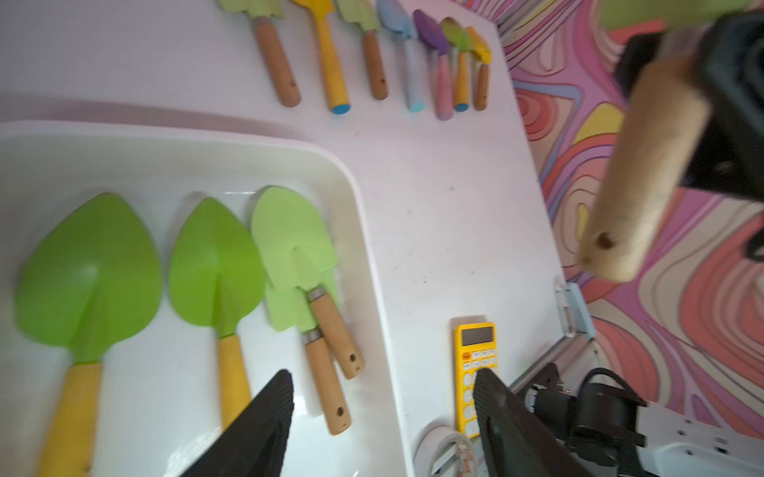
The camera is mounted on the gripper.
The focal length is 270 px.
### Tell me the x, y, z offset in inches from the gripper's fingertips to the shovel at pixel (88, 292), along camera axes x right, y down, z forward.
(-7.9, -0.5, 3.4)

